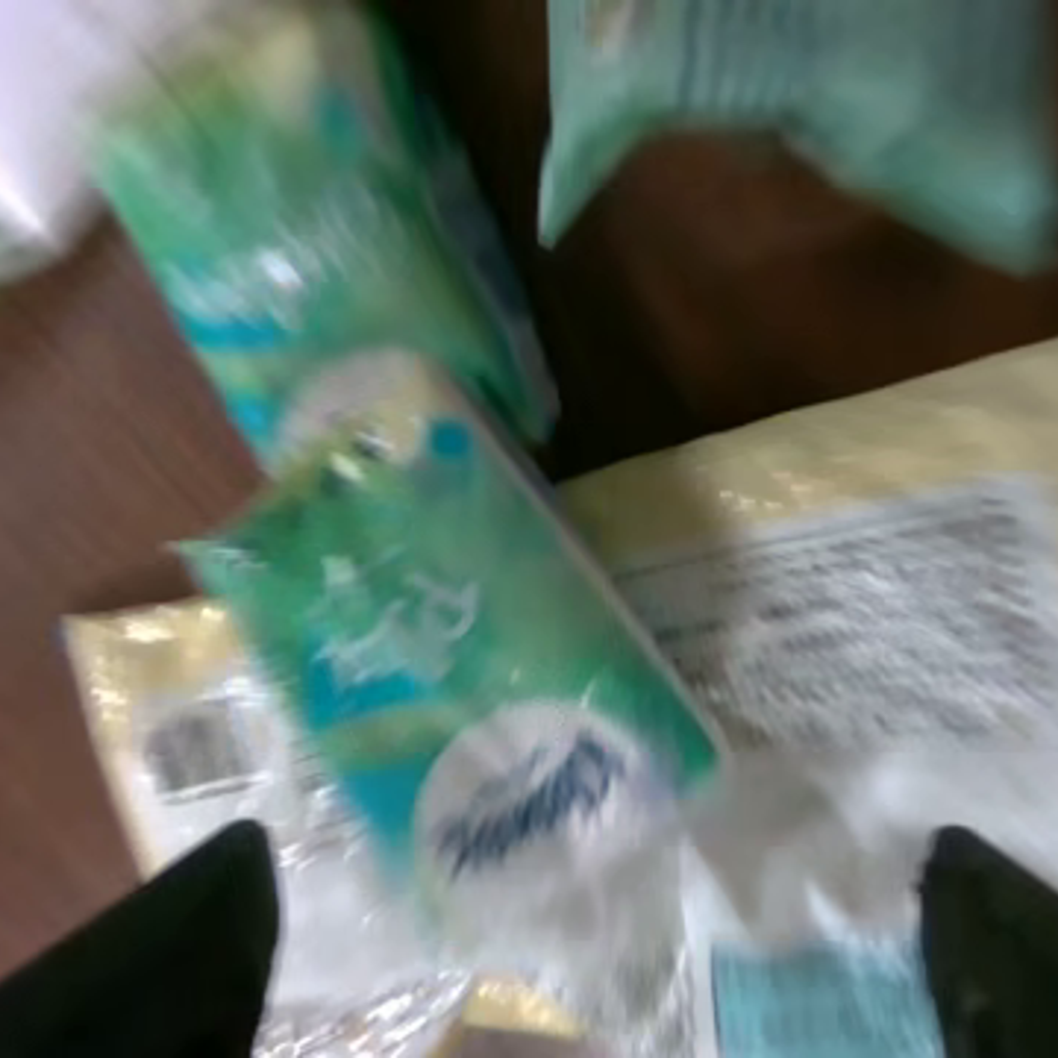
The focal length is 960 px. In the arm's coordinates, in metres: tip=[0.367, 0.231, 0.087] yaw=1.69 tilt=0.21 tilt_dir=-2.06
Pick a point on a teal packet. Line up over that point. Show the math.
Teal packet: pixel (280, 160)
Spot straight below the gripper: (659, 639)
Gap right in the picture: about -0.059 m
Gap up in the picture: about 0.071 m
Picture right, in the arm's axes = (cos(yaw), sin(yaw)) = (cos(1.69), sin(1.69)) = (-0.119, 0.993)
Picture up, in the arm's axes = (-sin(yaw), cos(yaw)) = (-0.993, -0.119)
Move = gap right * picture right + gap up * picture up = -0.059 * (-0.119, 0.993) + 0.071 * (-0.993, -0.119) = (-0.063, -0.067) m
Goal = tip + move = (0.367, 0.231) + (-0.063, -0.067) = (0.304, 0.164) m
Distance to move = sqrt((-0.063)^2 + (-0.067)^2) = 0.092 m
Lined up already (within 0.02 m)? 0.092 >= 0.02, so no
